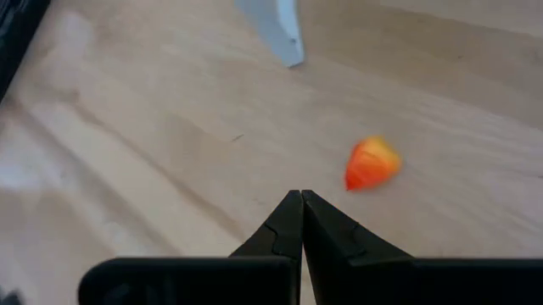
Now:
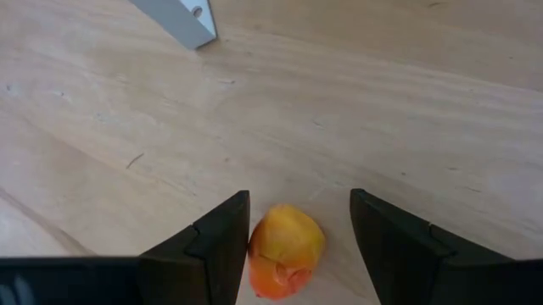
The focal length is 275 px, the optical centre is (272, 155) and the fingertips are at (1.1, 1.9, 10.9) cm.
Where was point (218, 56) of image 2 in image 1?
[304, 74]
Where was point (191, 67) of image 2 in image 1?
[284, 79]
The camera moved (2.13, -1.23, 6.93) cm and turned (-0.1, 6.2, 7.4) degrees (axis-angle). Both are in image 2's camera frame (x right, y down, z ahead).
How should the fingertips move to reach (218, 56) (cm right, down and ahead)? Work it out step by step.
Match in image 1: (304, 74)
Lens distortion: small
Without the rotation = (304, 74) rotated by (0.1, -6.2, -7.4) degrees = (264, 72)
Shift in x = 264 − 218 = 46 px
Pixels from centre = 264 − 272 = -8 px
Depth = (focal length × move right − pixels from centre × move ahead) / shift = (275 × 2.13 − (-8) × 6.93) / 46 = (585.75 − (-55.44)) / 46 = 641.19 / 46 = 13.9 cm
Right of the camera = (x − centre x) × depth / focal length = (218 − 272) × 13.9 / 275 = -2.7 cm
Down from the camera = (y − centre y) × depth / focal length = (56 − 155) × 13.9 / 275 = -5.0 cm
From the fingertips = (right, down, depth) − fingertips = (-2.7, -5.0, 13.9) − (1.1, 1.9, 10.9) = (-3.8, -6.9, 3.0) cm
Would the fingertips close on that exact spot? no
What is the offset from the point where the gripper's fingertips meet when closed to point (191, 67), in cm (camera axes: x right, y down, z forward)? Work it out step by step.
Match in image 1: (284, 79)
Lens distortion: small
Without the rotation = (284, 79) rotated by (0.1, -6.2, -7.4) degrees = (244, 79)
Shift in x = 244 − 191 = 53 px
Pixels from centre = 244 − 272 = -28 px
Depth = (focal length × move right − pixels from centre × move ahead) / shift = (275 × 2.13 − (-28) × 6.93) / 53 = (585.75 − (-194.04)) / 53 = 779.79 / 53 = 14.7 cm
Right of the camera = (x − centre x) × depth / focal length = (191 − 272) × 14.7 / 275 = -4.3 cm
Down from the camera = (y − centre y) × depth / focal length = (67 − 155) × 14.7 / 275 = -4.7 cm
From the fingertips = (right, down, depth) − fingertips = (-4.3, -4.7, 14.7) − (1.1, 1.9, 10.9) = (-5.4, -6.6, 3.8) cm
Would the fingertips close on that exact spot? no
